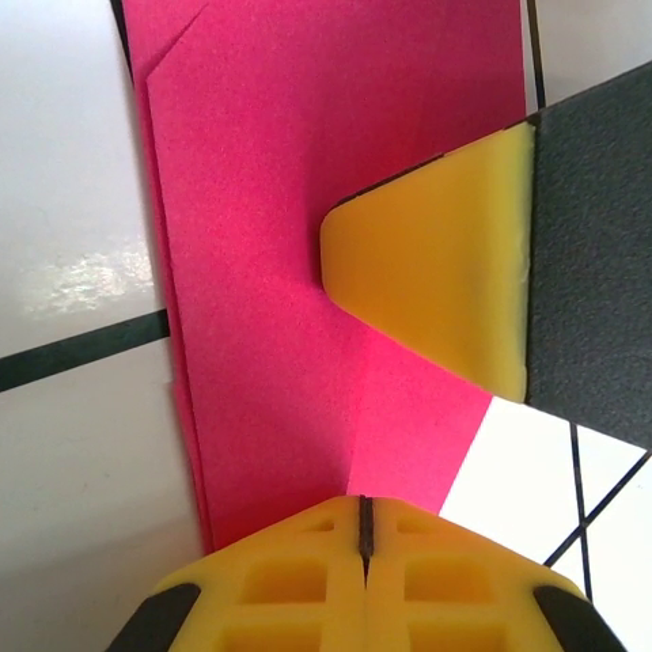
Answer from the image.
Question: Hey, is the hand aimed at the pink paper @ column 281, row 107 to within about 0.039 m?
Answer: no

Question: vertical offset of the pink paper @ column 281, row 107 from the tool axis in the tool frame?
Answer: up: 0.066 m

